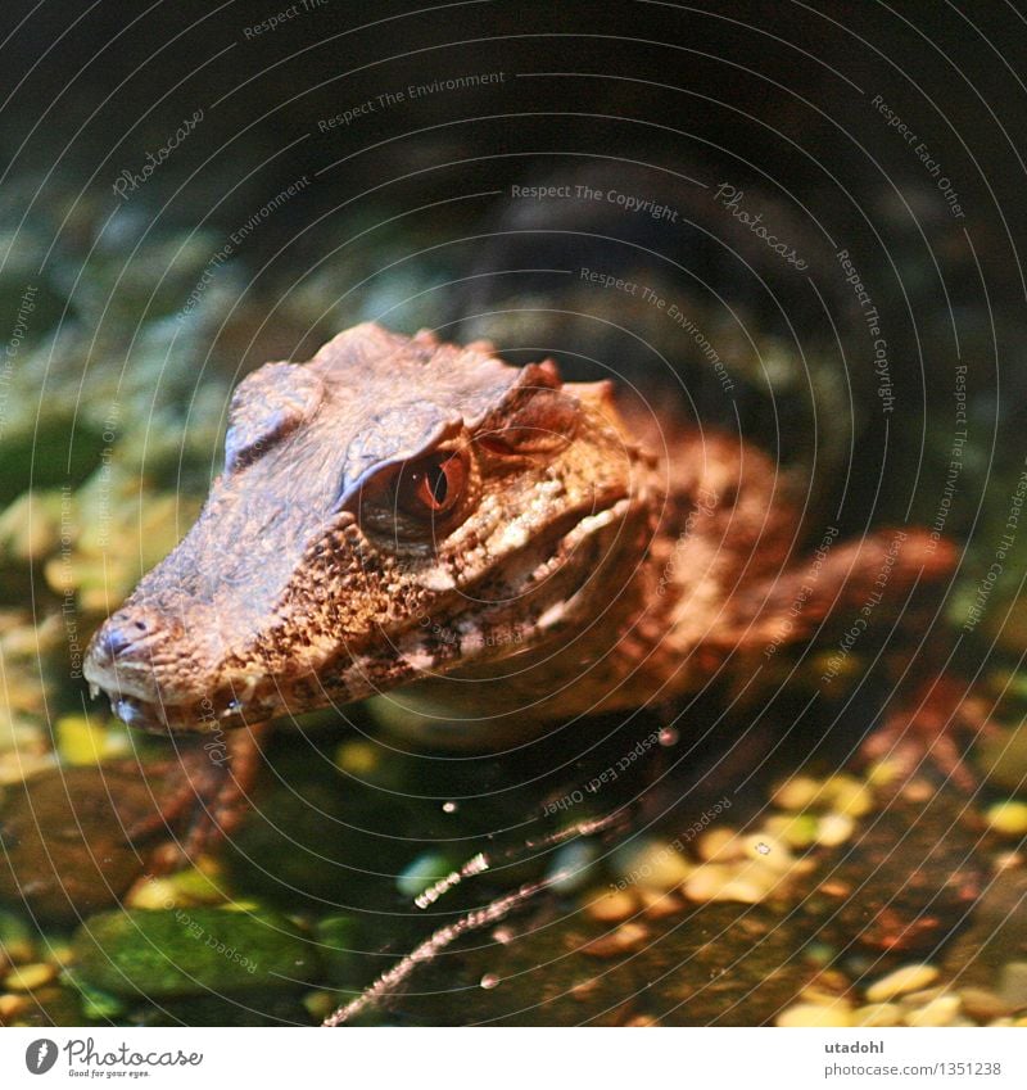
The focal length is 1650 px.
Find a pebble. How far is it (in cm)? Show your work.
Location: (728, 883)
Edge pixels: (684, 883), (776, 883)
Span in the image = 776 - 684 = 92 px
Physical span ≈ 2.0 cm
Depth = focal length × physical span / span in the image = 1650 × 2.0 / 92 = 35.9 cm
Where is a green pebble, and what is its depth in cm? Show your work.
Location: (191, 951)
Edge pixels: (73, 951), (317, 954)
Span in the image = √((317 - 73)² + (954 - 951)²) = 244 px
Physical span ≈ 5.3 cm
Depth = focal length × physical span / span in the image = 1650 × 5.3 / 244 = 35.8 cm
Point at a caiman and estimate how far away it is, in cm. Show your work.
Location: (476, 556)
Edge pixels: (136, 588), (945, 543)
Span in the image = √((945 - 136)² + (588 - 543)²) = 810 px
Physical span ≈ 17.0 cm
Depth = focal length × physical span / span in the image = 1650 × 17.0 / 810 = 34.6 cm
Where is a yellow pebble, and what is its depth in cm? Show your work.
Location: (817, 1016)
Edge pixels: (777, 1017), (851, 1014)
Span in the image = √((851 - 777)² + (1017 - 1014)²) = 74 px
Physical span ≈ 1.7 cm
Depth = focal length × physical span / span in the image = 1650 × 1.7 / 74 = 37.9 cm
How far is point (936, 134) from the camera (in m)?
0.356
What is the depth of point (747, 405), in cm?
35.9
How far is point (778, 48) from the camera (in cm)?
35.0
